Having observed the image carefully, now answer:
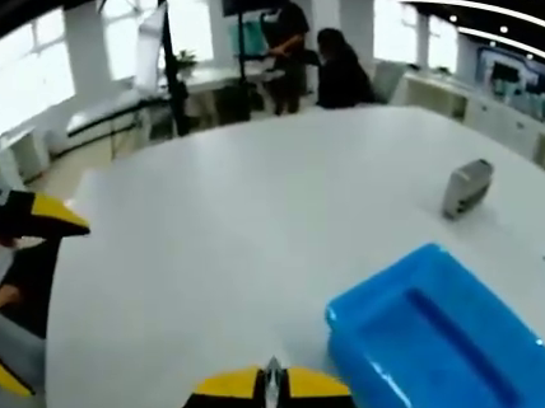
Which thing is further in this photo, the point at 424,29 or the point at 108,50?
the point at 424,29

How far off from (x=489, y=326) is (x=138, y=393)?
0.281m

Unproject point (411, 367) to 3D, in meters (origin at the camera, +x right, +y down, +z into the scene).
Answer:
(0.108, 0.122, 0.157)

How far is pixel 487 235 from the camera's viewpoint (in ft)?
0.926

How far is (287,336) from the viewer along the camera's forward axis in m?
0.195

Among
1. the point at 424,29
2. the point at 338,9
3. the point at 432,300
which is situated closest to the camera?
the point at 432,300

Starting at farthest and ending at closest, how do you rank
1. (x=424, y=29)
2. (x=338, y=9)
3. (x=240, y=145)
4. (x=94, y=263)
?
(x=424, y=29) → (x=338, y=9) → (x=240, y=145) → (x=94, y=263)

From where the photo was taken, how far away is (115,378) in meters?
0.155

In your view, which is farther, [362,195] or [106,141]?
[106,141]

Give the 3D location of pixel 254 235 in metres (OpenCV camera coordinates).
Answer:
(-0.021, 0.036, 0.300)

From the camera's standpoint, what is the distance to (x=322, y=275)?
9.75 inches

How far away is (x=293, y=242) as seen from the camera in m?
0.290

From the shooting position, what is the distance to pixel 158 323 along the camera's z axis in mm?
204

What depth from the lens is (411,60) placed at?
4.208 m

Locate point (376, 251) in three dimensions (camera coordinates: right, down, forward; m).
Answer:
(0.112, 0.049, 0.272)

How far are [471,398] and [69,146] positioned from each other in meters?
4.773

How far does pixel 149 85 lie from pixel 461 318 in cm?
76.3

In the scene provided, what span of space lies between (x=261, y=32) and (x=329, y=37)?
1.523 feet

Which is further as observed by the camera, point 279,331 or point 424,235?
point 424,235

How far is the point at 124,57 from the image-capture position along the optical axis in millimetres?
3045

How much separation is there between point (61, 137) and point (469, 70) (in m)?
7.553

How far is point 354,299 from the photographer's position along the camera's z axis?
0.540 ft

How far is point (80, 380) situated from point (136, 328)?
0.076 m
